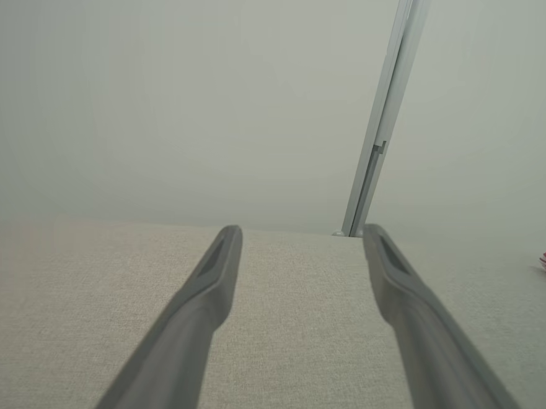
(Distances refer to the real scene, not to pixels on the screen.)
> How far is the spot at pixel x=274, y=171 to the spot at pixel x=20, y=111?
About 52.2 cm
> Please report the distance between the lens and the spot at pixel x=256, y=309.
About 30.2 cm
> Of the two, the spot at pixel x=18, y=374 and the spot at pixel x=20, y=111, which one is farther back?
The spot at pixel x=20, y=111
